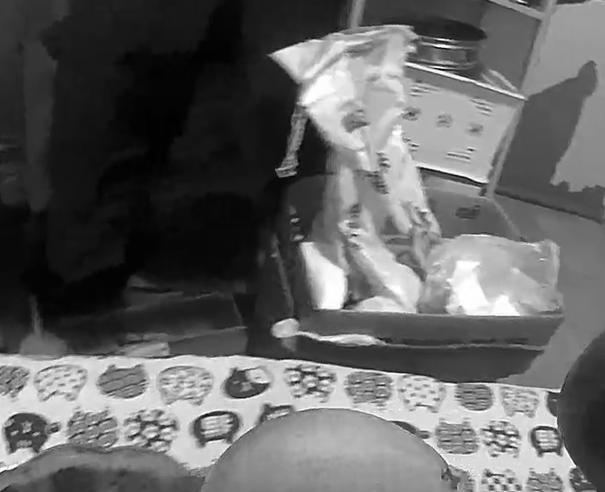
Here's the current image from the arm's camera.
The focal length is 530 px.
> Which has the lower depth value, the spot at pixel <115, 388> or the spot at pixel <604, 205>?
spot at pixel <115, 388>
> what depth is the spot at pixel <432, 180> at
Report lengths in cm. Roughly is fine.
86
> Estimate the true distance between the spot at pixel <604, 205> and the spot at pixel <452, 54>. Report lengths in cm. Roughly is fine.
138
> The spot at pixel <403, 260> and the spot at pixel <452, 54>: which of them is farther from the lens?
spot at pixel <452, 54>
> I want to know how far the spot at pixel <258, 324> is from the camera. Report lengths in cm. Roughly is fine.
74
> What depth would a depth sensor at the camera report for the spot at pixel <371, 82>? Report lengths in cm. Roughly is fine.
64
